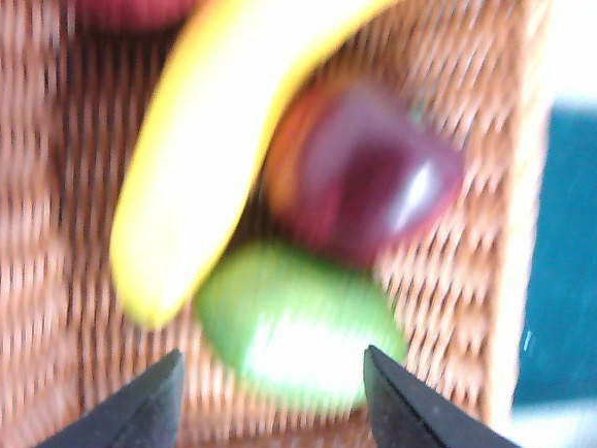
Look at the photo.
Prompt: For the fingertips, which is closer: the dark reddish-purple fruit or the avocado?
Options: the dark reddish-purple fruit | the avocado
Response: the avocado

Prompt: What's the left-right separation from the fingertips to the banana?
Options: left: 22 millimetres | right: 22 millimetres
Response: left: 22 millimetres

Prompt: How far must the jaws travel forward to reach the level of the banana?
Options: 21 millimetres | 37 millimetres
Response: 37 millimetres

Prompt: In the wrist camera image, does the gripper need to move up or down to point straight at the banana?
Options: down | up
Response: up

